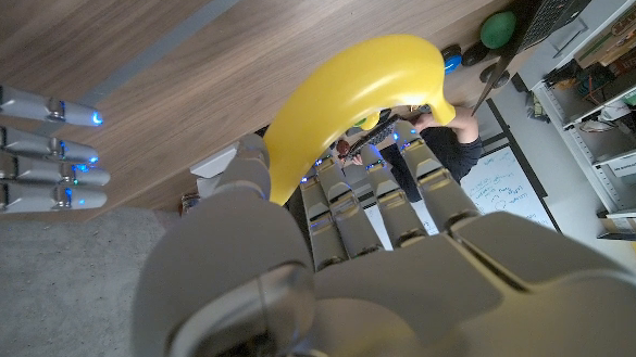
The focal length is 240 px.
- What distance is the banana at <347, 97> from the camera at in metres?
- 0.121 meters
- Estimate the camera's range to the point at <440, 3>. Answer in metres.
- 0.437 meters
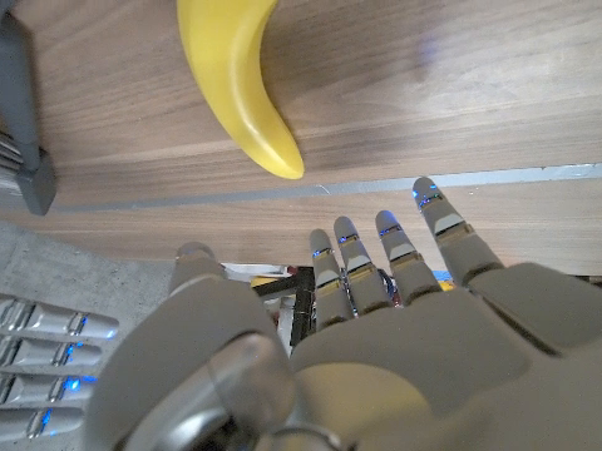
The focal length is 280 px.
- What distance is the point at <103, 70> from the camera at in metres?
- 0.200 meters
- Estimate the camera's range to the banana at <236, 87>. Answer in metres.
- 0.158 meters
